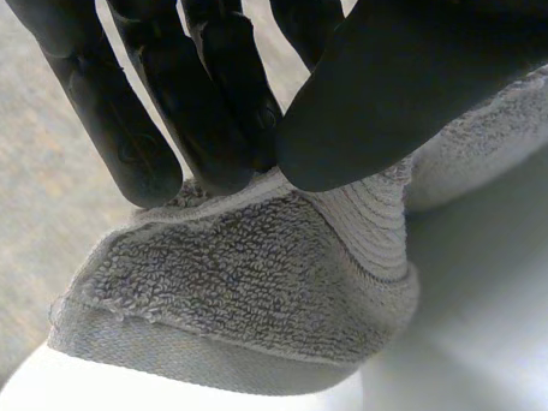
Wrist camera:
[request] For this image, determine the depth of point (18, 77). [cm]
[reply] 59.3 cm
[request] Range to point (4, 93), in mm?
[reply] 590 mm
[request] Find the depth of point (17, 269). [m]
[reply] 0.636 m
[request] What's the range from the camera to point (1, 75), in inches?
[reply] 23.1 in
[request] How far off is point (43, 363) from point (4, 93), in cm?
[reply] 34.6 cm
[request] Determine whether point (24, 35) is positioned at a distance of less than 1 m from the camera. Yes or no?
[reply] Yes
